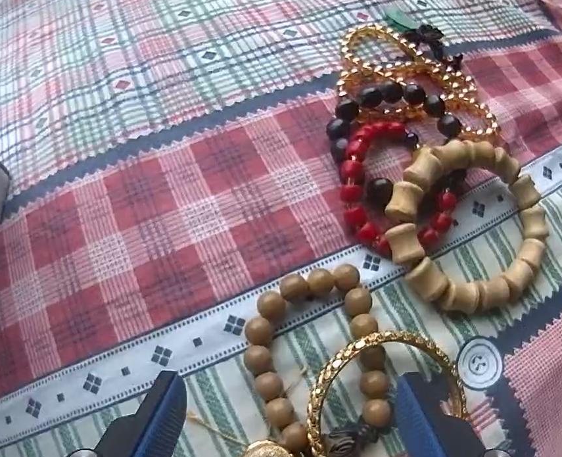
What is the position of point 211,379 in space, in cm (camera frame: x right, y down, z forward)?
(-2.7, 5.8, 14.8)

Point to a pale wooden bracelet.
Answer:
(530, 235)

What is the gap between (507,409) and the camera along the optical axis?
0.466 ft

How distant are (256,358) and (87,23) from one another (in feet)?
0.81

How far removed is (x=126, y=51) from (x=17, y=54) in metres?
0.09

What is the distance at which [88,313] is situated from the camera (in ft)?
0.51

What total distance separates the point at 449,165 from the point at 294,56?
0.11m

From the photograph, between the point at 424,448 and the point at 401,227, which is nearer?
the point at 424,448

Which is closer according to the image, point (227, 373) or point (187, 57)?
point (227, 373)

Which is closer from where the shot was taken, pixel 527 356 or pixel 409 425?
pixel 409 425

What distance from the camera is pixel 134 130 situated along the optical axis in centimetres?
19.5

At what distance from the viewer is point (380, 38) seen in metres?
0.23

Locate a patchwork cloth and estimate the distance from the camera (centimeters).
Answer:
(162, 182), 18.3 centimeters

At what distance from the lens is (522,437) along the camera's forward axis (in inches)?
5.40

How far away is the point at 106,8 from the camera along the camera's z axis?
9.54 inches

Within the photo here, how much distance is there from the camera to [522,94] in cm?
22.2

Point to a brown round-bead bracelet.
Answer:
(267, 360)

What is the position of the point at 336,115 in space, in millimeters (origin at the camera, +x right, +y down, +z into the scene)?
(27, -57, 196)

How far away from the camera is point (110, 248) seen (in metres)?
0.17

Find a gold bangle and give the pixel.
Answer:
[332, 373]

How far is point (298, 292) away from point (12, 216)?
14.8 cm
